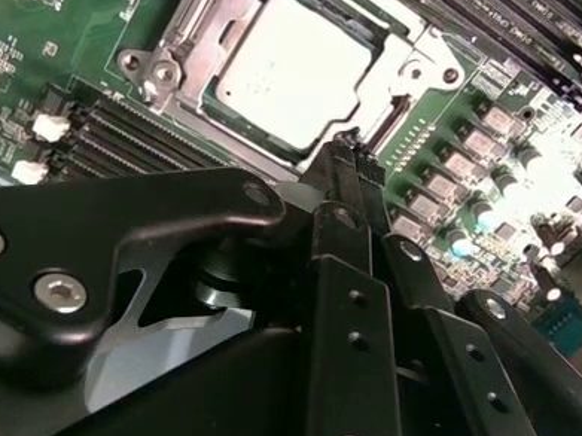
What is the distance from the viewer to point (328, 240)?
110 millimetres

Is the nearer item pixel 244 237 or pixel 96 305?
pixel 96 305

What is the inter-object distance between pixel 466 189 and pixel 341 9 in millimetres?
83

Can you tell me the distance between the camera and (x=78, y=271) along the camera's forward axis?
0.076m

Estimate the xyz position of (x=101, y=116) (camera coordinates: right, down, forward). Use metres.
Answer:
(-0.067, -0.036, 0.209)

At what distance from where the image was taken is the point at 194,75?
19.6 centimetres

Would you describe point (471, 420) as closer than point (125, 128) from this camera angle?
Yes

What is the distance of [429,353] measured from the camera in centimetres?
9.2

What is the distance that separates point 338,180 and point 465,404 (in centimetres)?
7.3

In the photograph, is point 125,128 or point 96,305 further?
point 125,128

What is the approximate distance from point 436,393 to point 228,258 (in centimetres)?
4.4

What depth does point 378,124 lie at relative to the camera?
0.206 meters

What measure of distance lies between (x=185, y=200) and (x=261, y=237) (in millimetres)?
16

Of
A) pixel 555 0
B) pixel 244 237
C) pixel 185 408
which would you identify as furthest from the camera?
pixel 555 0

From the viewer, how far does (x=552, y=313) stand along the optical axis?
0.816ft

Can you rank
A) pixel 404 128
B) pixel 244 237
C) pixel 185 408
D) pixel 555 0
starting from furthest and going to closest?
pixel 404 128
pixel 555 0
pixel 244 237
pixel 185 408

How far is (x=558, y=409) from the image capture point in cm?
9.7

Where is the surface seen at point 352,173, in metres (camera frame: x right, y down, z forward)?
(0.015, -0.011, 0.148)

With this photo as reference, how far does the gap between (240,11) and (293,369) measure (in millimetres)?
136

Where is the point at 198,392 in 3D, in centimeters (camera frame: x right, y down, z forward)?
(-1.1, 2.1, 7.3)

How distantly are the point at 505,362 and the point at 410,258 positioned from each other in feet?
0.090

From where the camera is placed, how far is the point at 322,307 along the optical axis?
87 millimetres

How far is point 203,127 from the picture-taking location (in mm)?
212
